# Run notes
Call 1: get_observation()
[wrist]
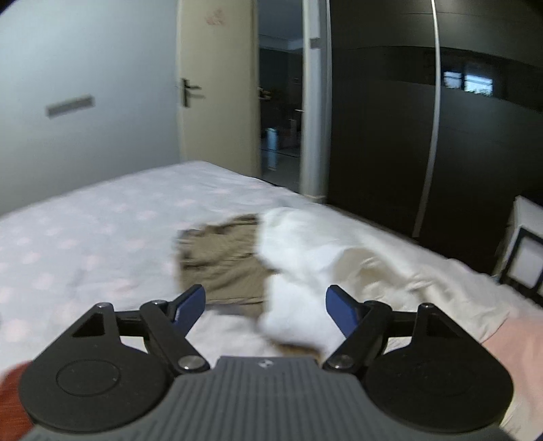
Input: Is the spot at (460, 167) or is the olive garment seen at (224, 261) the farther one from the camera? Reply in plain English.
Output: The spot at (460, 167).
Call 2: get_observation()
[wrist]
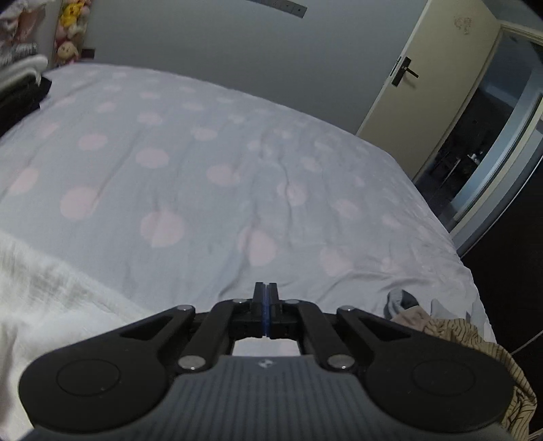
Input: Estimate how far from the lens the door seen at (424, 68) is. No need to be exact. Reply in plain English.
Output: About 128 cm.
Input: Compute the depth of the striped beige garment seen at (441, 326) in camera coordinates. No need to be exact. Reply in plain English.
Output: It's roughly 31 cm from the lens.
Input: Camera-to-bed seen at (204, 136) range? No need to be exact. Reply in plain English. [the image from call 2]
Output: Approximately 57 cm.
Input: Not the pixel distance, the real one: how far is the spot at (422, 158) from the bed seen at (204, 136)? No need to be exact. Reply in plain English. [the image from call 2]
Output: I'd say 199 cm.
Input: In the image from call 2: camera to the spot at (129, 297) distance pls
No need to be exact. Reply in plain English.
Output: Estimated at 26 cm.
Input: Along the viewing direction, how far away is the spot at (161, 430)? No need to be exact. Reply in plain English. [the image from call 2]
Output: Looks like 3 cm.
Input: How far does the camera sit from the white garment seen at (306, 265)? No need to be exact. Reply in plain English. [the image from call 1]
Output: Approximately 26 cm.
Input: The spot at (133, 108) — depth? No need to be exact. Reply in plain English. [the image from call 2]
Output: Somewhere near 55 cm.
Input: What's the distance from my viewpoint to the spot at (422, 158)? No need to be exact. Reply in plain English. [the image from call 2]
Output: The spot at (422, 158) sits about 183 cm away.
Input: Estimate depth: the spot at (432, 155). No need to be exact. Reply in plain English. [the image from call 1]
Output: Looks like 112 cm.
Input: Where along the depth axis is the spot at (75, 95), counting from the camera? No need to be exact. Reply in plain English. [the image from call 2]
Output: About 52 cm from the camera.
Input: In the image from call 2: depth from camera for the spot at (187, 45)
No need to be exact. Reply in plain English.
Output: Approximately 132 cm.
